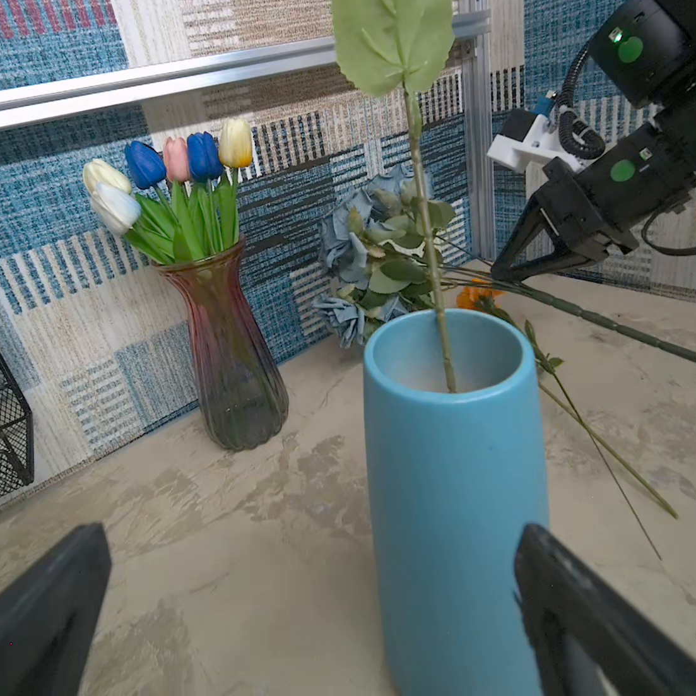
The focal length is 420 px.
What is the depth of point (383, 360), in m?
0.205
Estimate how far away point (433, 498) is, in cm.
17.2
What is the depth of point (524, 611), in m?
0.094
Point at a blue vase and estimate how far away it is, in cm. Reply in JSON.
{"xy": [454, 447], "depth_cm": 16.1}
